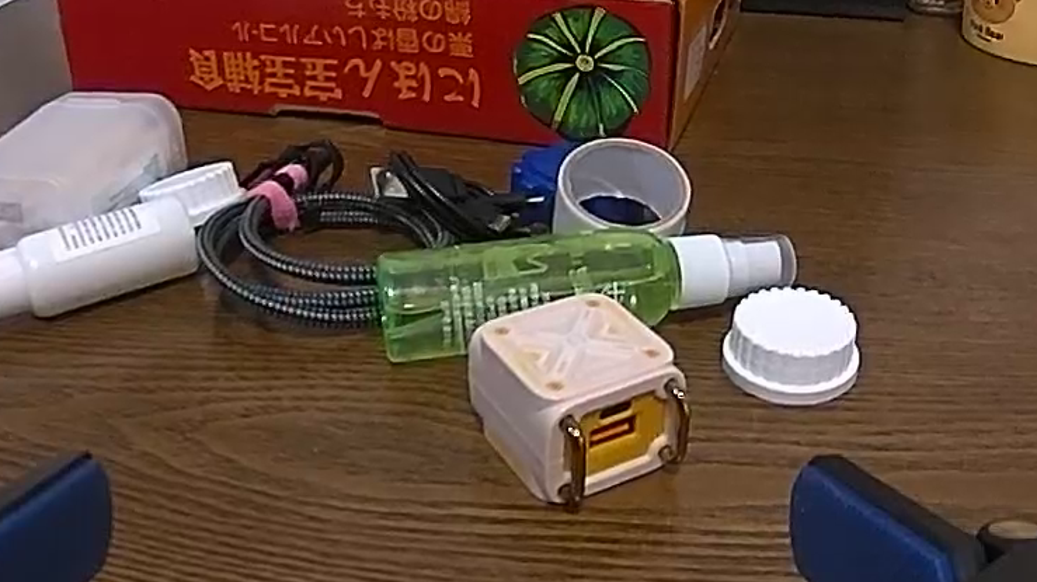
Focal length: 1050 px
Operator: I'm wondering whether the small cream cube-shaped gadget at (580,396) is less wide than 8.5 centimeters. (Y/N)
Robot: Y
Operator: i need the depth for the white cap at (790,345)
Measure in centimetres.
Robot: 28.3
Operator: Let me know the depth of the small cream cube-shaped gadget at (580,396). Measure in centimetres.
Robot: 24.0
